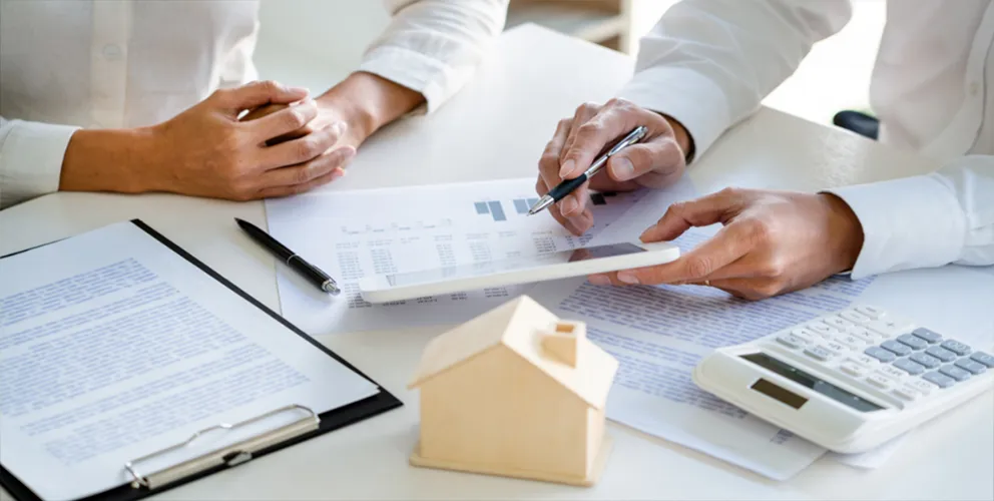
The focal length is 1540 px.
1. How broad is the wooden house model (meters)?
Roughly 0.112 m.
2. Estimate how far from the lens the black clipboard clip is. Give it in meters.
Roughly 0.896 m.
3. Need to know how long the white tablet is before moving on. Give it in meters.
Roughly 0.207 m.
